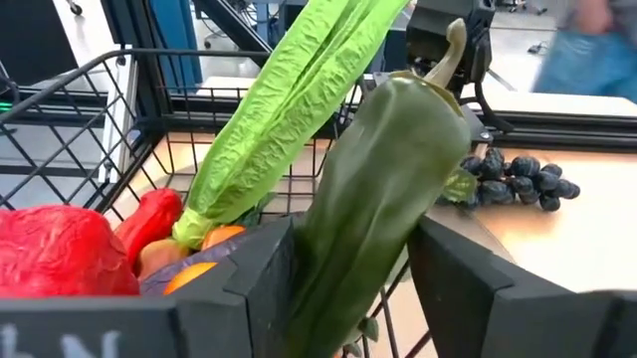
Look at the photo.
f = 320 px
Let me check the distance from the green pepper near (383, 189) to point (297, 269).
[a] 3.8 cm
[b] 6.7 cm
a
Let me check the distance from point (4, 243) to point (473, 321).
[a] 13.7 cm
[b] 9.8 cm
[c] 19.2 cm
a
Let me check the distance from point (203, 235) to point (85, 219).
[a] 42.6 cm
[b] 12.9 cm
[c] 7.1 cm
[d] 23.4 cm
b
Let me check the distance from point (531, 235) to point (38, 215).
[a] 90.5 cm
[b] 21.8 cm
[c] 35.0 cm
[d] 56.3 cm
c
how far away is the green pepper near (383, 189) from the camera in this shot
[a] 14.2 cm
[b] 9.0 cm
b
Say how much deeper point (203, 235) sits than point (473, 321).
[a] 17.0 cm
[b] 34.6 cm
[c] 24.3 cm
a
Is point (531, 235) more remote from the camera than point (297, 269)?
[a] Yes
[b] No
a
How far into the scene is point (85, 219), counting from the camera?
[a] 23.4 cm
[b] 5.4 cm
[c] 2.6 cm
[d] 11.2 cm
d
